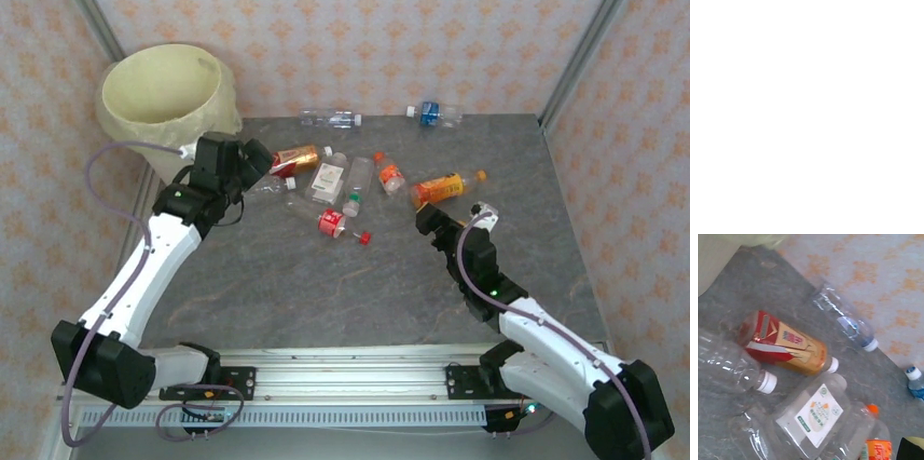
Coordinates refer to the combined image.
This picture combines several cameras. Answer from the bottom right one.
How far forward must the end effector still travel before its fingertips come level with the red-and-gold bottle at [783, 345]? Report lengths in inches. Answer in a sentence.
Looking down the gripper's axis, the fingertips are behind the red-and-gold bottle at [783, 345] by 10.1 in.
